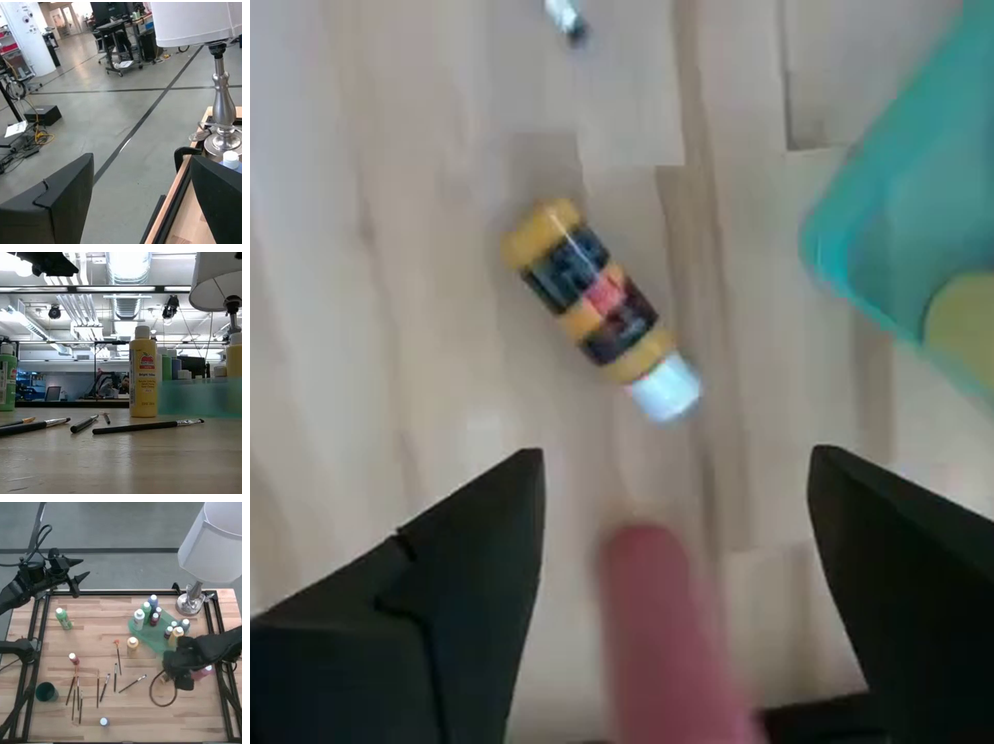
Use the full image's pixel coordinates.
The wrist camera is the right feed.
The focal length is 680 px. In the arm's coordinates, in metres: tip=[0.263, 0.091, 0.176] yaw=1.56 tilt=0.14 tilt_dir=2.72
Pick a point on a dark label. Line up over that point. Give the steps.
Dark label: at (569, 269)
Going straight down, the gripper lands at: (634, 322)
Gap right in the image ≈ -0.025 m
Gap up in the image ≈ 0.021 m
Image right, in the arm's axes = (cos(yaw), sin(yaw)) = (cos(1.56), sin(1.56)) = (0.011, 1.000)
Image up, in the arm's axes = (-sin(yaw), cos(yaw)) = (-1.000, 0.011)
Move = gap right · image right + gap up · image up = -0.025 · (0.011, 1.000) + 0.021 · (-1.000, 0.011) = (-0.021, -0.025) m
Goal = tip + move = (0.263, 0.091) + (-0.021, -0.025) = (0.242, 0.066) m
Length of the move = √((-0.021)² + (-0.025)²) = 0.033 m
Already lined up (within 0.02 m)? 0.033 ≥ 0.02, so no
